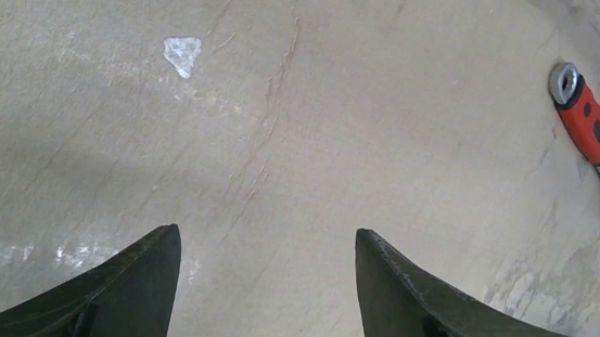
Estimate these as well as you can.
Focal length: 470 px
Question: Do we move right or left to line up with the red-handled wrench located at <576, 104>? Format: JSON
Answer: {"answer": "right"}

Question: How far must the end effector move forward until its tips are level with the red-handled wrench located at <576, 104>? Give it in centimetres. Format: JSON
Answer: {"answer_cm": 21.0}

